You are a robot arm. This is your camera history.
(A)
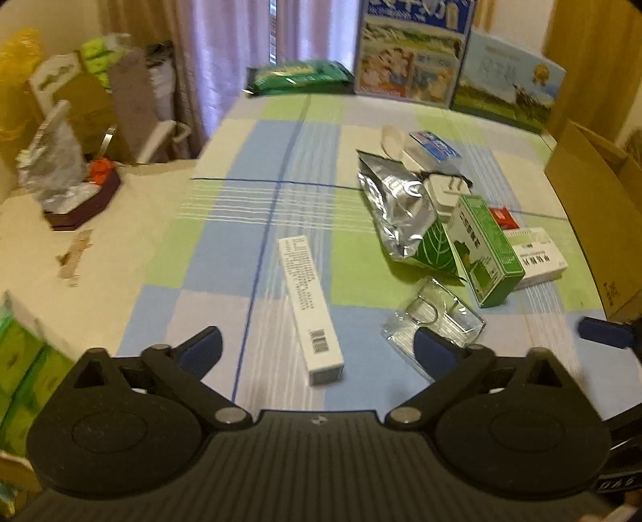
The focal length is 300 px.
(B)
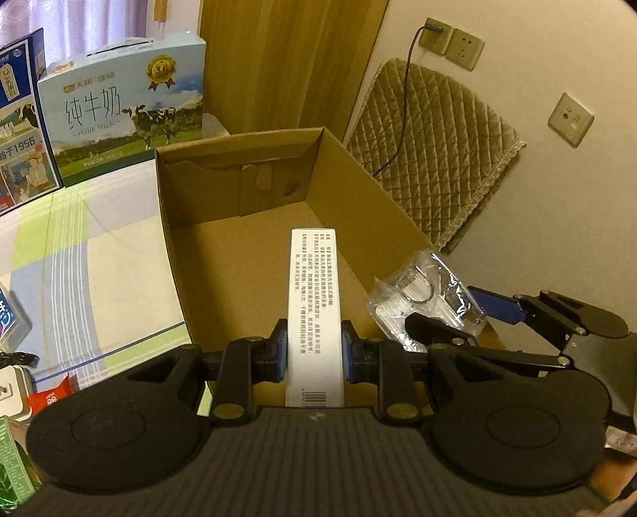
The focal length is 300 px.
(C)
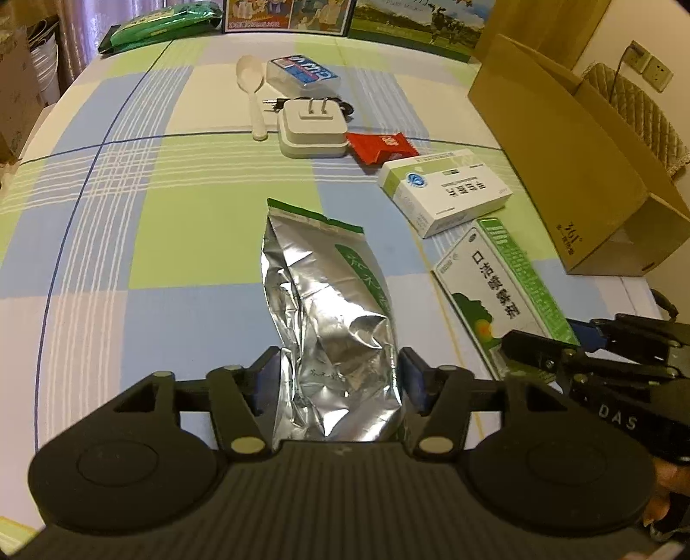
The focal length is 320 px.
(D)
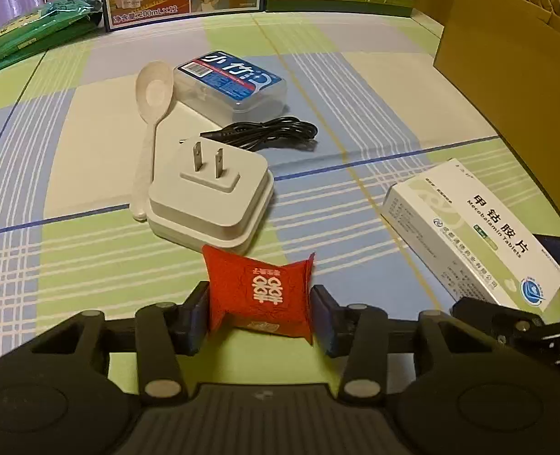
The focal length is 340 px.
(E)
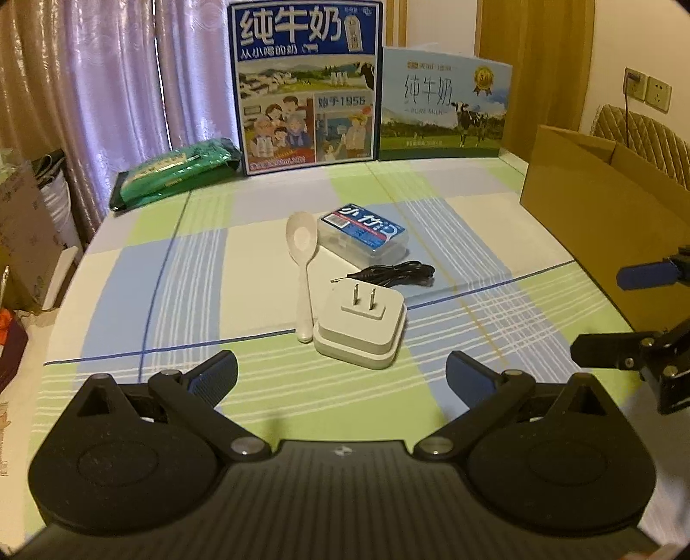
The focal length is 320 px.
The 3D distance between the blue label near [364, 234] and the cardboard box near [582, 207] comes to 27.0 cm.
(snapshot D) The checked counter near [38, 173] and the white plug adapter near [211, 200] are 15.1 cm apart.
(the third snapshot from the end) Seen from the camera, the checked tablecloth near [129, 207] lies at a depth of 21.6 cm.
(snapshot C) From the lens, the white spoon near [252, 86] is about 32.5 cm away.
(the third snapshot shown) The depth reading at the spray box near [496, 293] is 19.2 cm.
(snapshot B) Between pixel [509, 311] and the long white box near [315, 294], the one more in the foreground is the long white box near [315, 294].
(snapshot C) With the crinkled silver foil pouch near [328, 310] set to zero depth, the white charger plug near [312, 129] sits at 13.1 cm.
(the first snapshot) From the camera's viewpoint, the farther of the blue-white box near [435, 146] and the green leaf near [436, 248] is the blue-white box.
